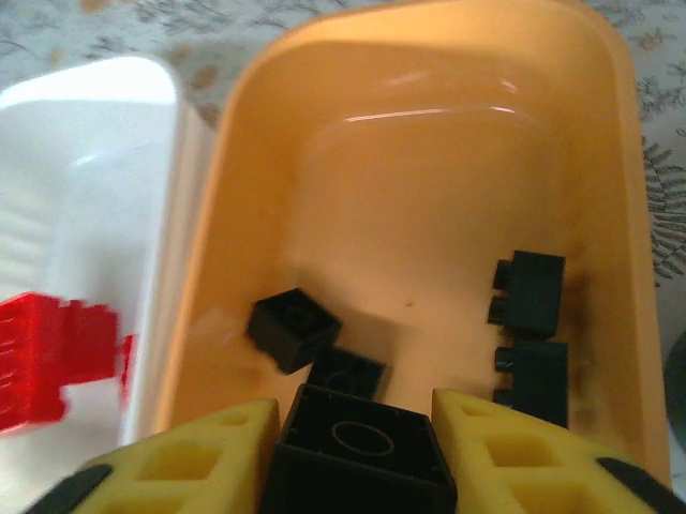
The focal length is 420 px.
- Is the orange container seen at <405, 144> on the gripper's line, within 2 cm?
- no
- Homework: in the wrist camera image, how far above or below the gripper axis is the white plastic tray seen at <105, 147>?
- up: 1.9 cm
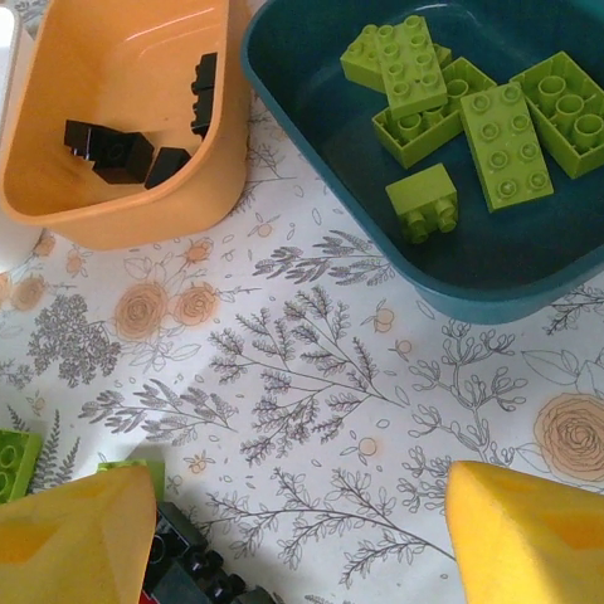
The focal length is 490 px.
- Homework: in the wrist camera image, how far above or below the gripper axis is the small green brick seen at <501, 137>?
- up: 4.1 cm
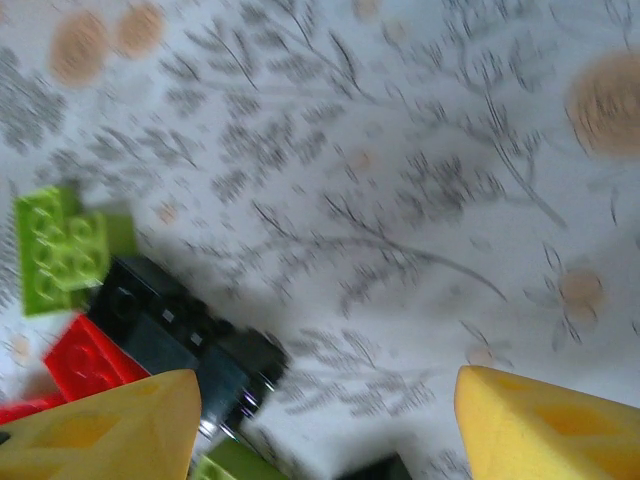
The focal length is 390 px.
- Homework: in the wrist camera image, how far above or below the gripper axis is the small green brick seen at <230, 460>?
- down: 7.8 cm
